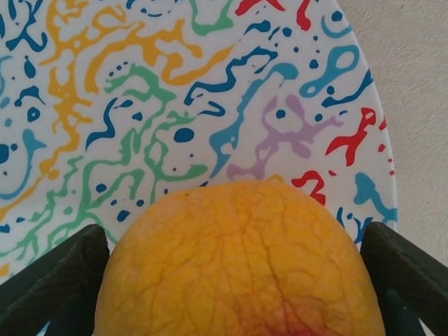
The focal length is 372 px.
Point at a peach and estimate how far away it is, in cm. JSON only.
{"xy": [237, 268], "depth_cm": 7.0}
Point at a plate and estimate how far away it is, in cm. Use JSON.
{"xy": [71, 30], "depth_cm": 11.4}
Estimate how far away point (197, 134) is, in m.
0.12
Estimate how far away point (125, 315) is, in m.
0.07
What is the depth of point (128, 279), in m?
0.07
